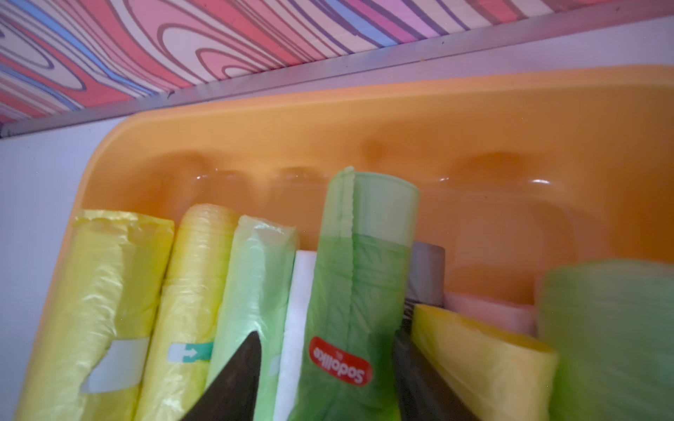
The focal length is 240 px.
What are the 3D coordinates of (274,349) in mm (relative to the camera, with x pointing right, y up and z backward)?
(-29, -75, -136)

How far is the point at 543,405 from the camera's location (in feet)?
0.233

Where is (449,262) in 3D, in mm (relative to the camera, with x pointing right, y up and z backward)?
(83, -32, -157)

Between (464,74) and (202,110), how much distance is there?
0.658 ft

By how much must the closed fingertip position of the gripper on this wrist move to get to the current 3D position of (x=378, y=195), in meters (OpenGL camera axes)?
(0.021, 0.056, -0.002)

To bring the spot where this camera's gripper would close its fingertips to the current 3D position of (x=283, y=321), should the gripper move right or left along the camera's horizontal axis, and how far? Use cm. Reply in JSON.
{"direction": "left", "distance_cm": 2.5}

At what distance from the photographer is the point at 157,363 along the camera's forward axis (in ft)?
0.468

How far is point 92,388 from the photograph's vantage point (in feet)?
0.406

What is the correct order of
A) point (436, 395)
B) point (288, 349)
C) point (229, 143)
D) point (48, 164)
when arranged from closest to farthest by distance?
point (436, 395)
point (288, 349)
point (229, 143)
point (48, 164)

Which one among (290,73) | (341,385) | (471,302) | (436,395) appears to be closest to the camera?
(436,395)

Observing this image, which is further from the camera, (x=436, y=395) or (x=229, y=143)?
(x=229, y=143)

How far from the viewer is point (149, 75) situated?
0.913 ft

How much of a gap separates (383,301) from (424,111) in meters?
0.091

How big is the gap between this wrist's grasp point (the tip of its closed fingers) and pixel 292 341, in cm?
4.6

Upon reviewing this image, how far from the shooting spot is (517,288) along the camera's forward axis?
144mm

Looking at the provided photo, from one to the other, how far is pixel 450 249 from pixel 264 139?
0.476 feet

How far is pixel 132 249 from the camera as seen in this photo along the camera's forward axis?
0.450 ft

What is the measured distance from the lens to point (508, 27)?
7.76 inches

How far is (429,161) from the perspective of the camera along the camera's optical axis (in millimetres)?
159

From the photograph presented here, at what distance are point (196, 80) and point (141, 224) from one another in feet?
0.698

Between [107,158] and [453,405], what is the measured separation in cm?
24.4

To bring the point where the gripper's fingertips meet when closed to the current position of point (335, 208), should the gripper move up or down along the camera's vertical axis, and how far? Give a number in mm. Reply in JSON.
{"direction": "up", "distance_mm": 51}

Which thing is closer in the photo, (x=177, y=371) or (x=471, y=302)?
(x=471, y=302)

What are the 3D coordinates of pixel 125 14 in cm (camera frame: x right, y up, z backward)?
(-18.0, 16.5, -21.2)

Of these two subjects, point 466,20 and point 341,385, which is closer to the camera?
point 341,385

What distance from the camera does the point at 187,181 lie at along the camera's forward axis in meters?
0.226

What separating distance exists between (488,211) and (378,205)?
0.105 metres
